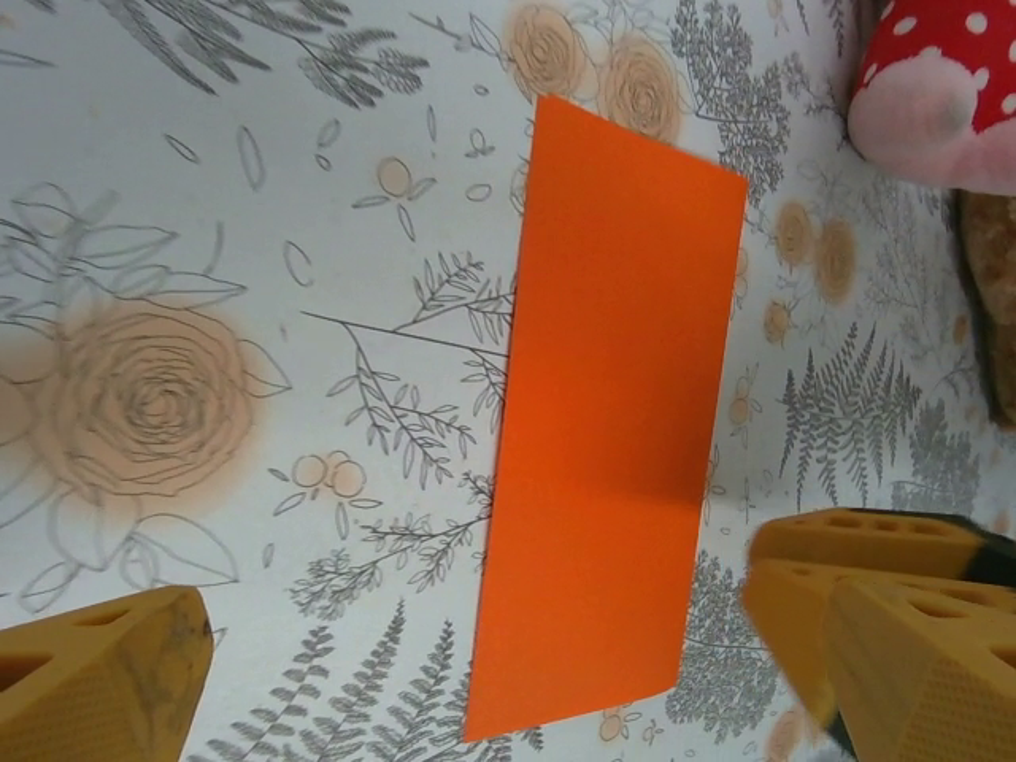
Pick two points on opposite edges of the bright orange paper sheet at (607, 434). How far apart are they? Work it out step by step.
Physical size ≈ 20.0 cm
Opposite edges: (573, 714), (643, 139)
Size in pixels = sqrt((643 - 573)^2 + (714 - 139)^2) = 579 px
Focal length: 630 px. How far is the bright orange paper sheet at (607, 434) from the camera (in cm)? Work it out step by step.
Distance = focal length * physical size / size in pixels = 630 * 20.0 / 579 = 21.8 cm
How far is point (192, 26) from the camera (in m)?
0.128
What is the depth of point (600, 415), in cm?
20.9
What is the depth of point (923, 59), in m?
0.242
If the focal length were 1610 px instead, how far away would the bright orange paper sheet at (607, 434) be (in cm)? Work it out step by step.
Distance = focal length * physical size / size in pixels = 1610 * 20.0 / 579 = 55.6 cm
